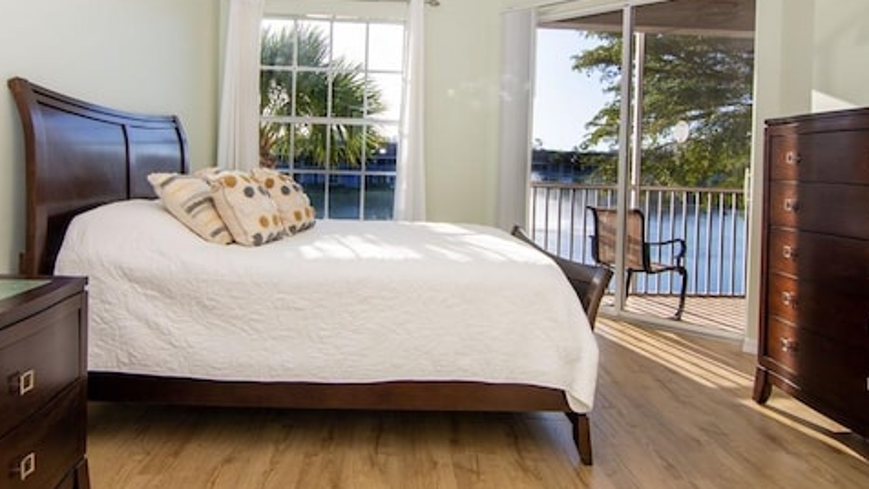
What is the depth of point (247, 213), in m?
2.211
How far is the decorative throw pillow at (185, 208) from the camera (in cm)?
216.1
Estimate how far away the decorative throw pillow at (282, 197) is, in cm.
261.1
